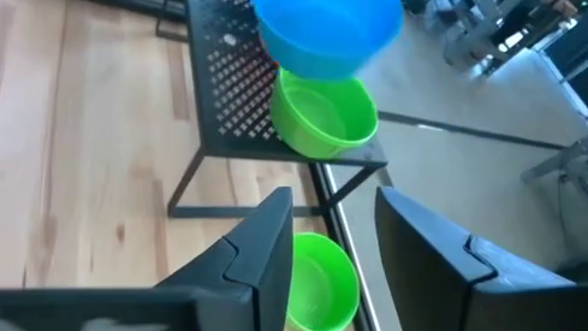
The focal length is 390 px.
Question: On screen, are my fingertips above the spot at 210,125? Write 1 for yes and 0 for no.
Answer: 0.

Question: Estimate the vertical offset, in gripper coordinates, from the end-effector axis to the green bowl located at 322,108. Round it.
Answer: It's 3 in down.

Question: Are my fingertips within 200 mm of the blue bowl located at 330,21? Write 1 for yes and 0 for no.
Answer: 0

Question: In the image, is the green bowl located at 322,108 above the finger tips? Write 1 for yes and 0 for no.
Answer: 1.

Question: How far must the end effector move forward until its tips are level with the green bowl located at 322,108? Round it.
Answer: 14 in from the fingertips.

